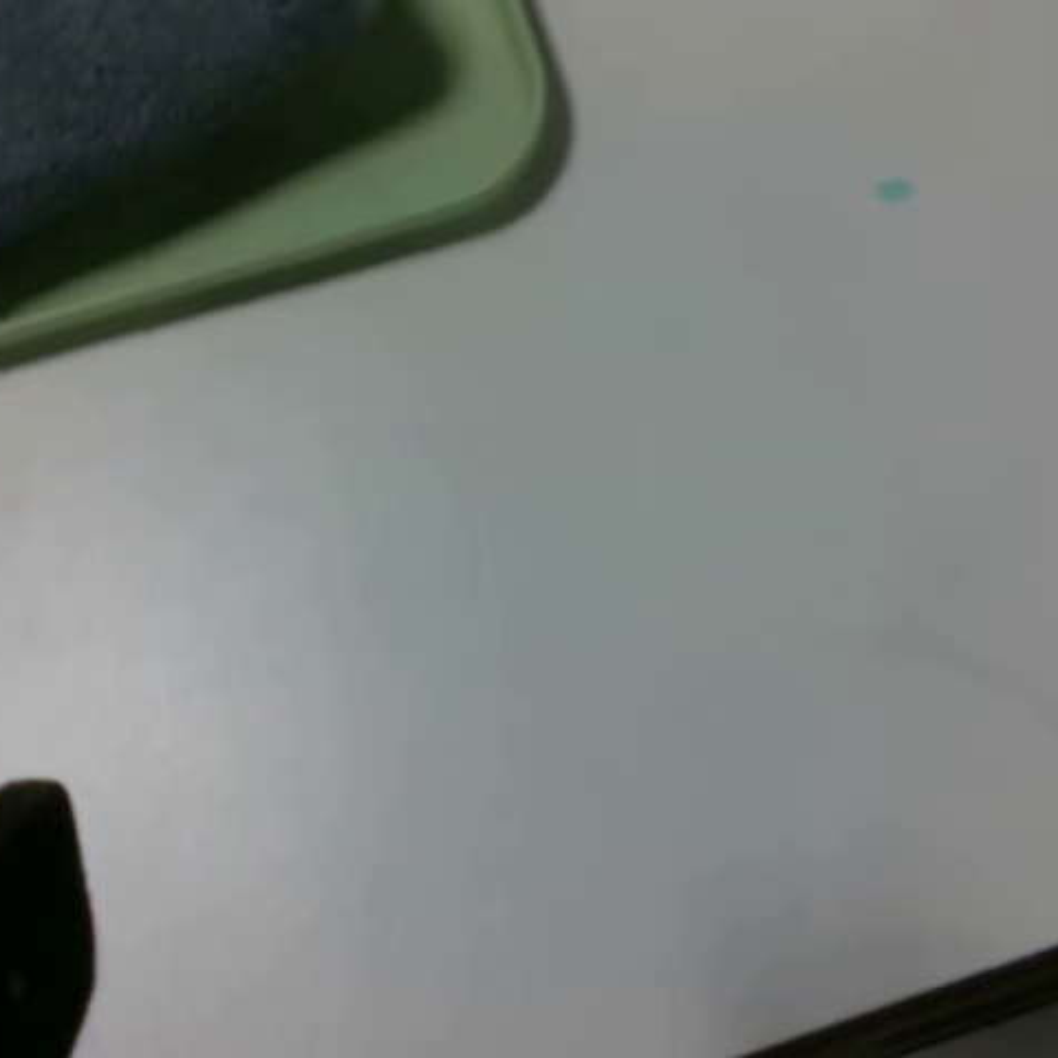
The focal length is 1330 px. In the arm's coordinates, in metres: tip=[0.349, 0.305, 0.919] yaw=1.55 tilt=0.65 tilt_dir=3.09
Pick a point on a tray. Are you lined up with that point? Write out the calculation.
Tray: at (455, 177)
Where the gripper would land if it went straight down: (573, 867)
Error right in the picture ≈ -0.031 m
Error up in the picture ≈ 0.178 m
Picture right, in the arm's axes = (cos(yaw), sin(yaw)) = (cos(1.55), sin(1.55)) = (0.021, 1.000)
Picture up, in the arm's axes = (-sin(yaw), cos(yaw)) = (-1.000, 0.021)
Move = error right × picture right + error up × picture up = -0.031 × (0.021, 1.000) + 0.178 × (-1.000, 0.021) = (-0.179, -0.027) m
Goal = tip + move = (0.349, 0.305) + (-0.179, -0.027) = (0.170, 0.278) m
Distance to move = √((-0.179)² + (-0.027)²) = 0.181 m
Lined up (within 0.02 m)? 0.181 ≥ 0.02, so no
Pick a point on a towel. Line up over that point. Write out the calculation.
Towel: at (60, 100)
Where the gripper would land if it went straight down: (573, 867)
Error right in the picture ≈ -0.122 m
Error up in the picture ≈ 0.178 m
Picture right, in the arm's axes = (cos(yaw), sin(yaw)) = (cos(1.55), sin(1.55)) = (0.021, 1.000)
Picture up, in the arm's axes = (-sin(yaw), cos(yaw)) = (-1.000, 0.021)
Move = error right × picture right + error up × picture up = -0.122 × (0.021, 1.000) + 0.178 × (-1.000, 0.021) = (-0.181, -0.118) m
Goal = tip + move = (0.349, 0.305) + (-0.181, -0.118) = (0.168, 0.187) m
Distance to move = √((-0.181)² + (-0.118)²) = 0.216 m
Lined up before moving (within 0.02 m)? 0.216 ≥ 0.02, so no
